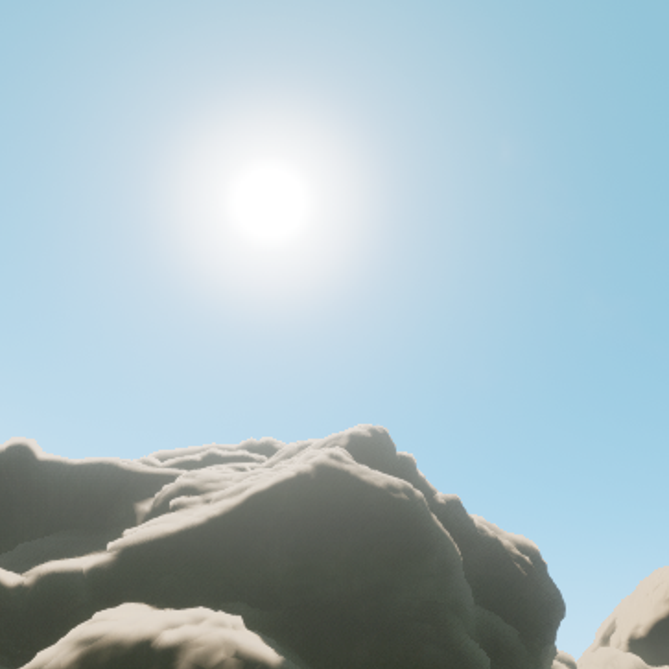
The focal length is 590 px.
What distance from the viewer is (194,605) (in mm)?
32404

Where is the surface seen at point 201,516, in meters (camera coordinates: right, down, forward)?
(-7.59, 11.48, 38.29)

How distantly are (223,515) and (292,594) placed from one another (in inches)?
254

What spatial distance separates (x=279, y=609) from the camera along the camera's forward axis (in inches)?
1391

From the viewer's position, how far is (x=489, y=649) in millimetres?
46775

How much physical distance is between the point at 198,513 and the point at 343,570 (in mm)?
9860

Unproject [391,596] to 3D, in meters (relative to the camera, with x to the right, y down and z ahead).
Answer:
(4.13, 17.35, 38.63)

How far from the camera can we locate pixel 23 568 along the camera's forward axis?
37.3 m

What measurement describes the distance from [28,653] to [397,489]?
23.6 m

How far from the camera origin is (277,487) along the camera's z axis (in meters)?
41.6

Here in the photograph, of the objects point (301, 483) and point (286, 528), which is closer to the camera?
point (286, 528)

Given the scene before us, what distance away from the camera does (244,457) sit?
61843 millimetres

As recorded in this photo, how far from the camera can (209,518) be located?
38.3 meters

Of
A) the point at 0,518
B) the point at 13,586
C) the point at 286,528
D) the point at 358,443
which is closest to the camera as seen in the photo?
the point at 13,586

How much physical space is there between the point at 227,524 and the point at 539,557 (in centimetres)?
4273

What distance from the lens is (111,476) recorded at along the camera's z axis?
50642 mm

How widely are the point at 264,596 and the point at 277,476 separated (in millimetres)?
8241

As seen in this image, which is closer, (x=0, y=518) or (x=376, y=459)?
(x=0, y=518)

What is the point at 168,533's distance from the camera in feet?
121

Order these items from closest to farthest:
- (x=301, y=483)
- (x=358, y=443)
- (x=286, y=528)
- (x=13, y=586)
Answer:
1. (x=13, y=586)
2. (x=286, y=528)
3. (x=301, y=483)
4. (x=358, y=443)

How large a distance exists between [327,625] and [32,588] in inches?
621

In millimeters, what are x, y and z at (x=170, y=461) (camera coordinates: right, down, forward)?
(-13857, 11806, 56281)

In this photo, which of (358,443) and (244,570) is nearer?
(244,570)
